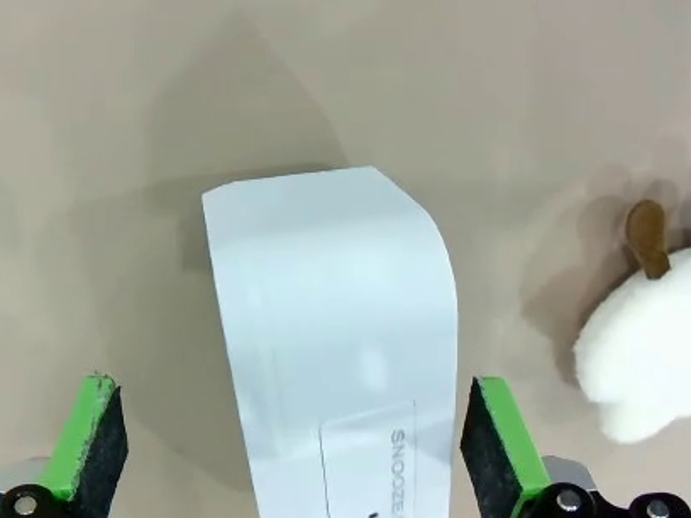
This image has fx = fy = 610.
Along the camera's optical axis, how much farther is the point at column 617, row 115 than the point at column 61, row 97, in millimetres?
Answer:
40 mm
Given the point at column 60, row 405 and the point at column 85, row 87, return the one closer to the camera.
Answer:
The point at column 85, row 87
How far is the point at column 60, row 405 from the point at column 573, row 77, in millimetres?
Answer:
201 mm
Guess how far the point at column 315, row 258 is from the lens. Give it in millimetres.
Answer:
119 mm
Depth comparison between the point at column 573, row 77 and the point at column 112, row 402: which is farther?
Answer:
The point at column 573, row 77
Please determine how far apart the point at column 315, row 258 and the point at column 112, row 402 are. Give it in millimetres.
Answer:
55 mm
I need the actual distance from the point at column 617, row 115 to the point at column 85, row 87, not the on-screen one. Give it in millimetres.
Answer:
169 mm
